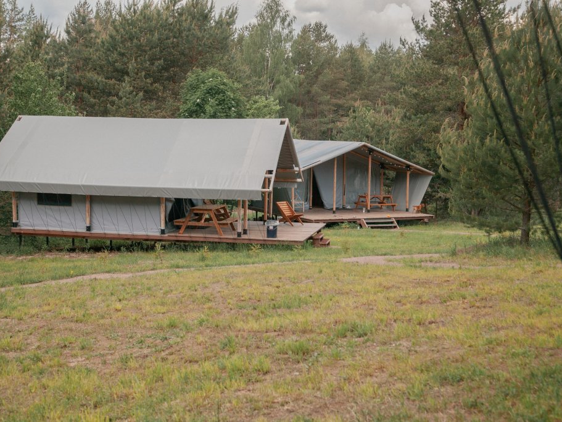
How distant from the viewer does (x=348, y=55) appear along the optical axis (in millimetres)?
50578

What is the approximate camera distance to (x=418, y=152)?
28.3m

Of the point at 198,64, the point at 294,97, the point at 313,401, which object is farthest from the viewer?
the point at 294,97

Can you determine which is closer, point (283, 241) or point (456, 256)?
point (456, 256)

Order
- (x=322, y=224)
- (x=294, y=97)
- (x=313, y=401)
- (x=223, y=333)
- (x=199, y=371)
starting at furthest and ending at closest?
(x=294, y=97), (x=322, y=224), (x=223, y=333), (x=199, y=371), (x=313, y=401)

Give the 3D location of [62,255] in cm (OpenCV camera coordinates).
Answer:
(-616, 125, 1590)

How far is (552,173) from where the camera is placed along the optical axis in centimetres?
1226

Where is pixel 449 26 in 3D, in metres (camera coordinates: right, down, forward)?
(7.92, -8.68, 26.83)

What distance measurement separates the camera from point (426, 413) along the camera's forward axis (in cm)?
420

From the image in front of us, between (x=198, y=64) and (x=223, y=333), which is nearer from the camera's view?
(x=223, y=333)

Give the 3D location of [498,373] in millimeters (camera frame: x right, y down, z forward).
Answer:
(1811, 1354, 4762)

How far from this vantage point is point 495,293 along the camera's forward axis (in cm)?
792

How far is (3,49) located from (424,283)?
25978 millimetres

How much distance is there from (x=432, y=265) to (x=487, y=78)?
15.0ft

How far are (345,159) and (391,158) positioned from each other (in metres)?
2.13

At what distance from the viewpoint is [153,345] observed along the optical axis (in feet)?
21.3

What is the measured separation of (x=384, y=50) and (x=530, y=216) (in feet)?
160

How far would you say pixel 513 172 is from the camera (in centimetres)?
1236

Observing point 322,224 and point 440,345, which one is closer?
point 440,345

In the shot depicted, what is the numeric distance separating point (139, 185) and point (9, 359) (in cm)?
959

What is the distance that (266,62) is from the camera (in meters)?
46.5

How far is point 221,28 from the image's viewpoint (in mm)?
35005

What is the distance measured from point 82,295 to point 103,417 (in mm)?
5194
